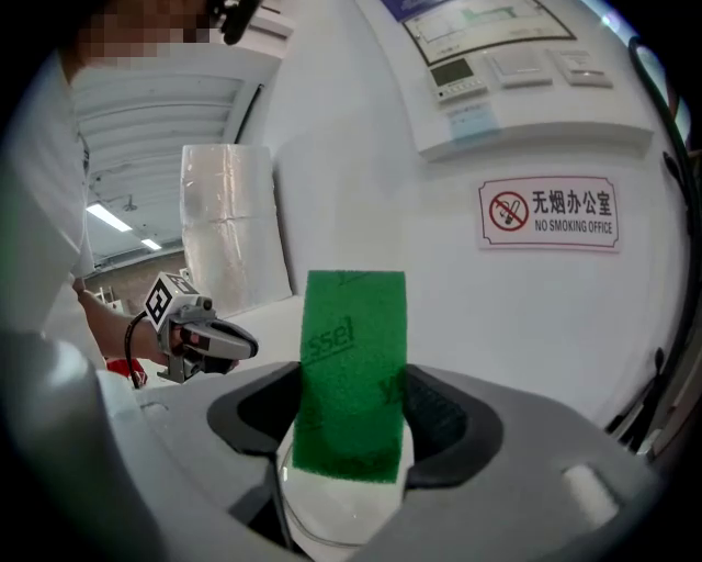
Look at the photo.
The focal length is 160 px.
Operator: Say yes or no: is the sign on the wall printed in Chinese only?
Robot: No, it also has English.
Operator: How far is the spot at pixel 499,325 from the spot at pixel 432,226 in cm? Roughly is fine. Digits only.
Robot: 23
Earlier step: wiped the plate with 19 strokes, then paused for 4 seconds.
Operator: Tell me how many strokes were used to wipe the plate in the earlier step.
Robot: 19 strokes
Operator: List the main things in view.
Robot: Green sponge-like pad, gripper, no-smoking sign, wall panel, plastic-wrapped roll, person's arm
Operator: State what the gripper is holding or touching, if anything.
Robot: The gripper is holding a green rectangular pad that looks like a scouring sponge.
